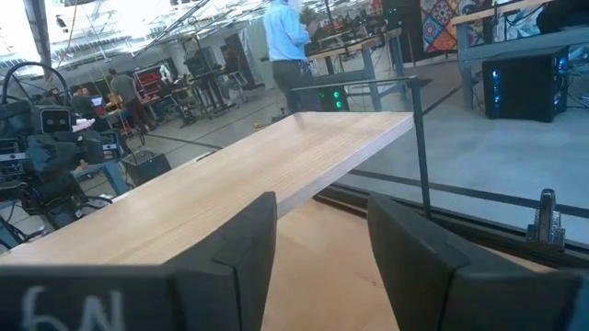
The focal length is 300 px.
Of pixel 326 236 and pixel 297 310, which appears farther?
pixel 326 236

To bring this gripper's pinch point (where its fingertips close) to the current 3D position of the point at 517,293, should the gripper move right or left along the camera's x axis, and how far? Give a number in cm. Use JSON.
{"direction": "right", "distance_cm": 2.3}

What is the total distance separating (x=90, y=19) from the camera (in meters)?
4.207

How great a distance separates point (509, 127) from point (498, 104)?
312 millimetres

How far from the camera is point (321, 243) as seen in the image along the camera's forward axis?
391mm

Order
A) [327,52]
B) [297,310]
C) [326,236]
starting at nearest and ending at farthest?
[297,310], [326,236], [327,52]

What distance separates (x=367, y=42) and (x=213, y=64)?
2.525 meters

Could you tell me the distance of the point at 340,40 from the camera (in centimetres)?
366.0

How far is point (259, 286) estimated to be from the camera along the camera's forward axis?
0.086 metres

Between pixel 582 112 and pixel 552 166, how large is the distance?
886 millimetres

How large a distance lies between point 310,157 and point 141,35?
5.127 m

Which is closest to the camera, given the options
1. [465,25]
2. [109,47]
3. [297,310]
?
[297,310]

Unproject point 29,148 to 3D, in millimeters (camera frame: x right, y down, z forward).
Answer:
(-451, -25, 506)

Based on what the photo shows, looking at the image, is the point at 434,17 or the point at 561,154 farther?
the point at 434,17

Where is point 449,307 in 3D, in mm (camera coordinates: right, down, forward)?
(32, 29, 60)

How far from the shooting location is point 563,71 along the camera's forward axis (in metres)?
2.200

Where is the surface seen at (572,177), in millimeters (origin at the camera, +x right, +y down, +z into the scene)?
(1515, 80, 1590)

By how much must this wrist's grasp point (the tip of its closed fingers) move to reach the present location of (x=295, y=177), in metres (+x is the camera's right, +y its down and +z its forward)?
(-0.008, -0.007, 0.135)

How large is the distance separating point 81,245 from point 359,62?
12.744 feet

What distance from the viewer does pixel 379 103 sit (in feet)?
12.210

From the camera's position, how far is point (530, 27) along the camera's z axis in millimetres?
2434

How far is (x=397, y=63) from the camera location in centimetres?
386.7

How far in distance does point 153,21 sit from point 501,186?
15.836ft

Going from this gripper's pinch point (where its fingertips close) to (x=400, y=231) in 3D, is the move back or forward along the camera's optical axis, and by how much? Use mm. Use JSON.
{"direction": "back", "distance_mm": 30}

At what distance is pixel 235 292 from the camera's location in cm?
6.3

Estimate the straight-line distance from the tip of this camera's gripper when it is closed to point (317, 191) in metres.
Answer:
0.130

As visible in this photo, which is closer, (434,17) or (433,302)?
(433,302)
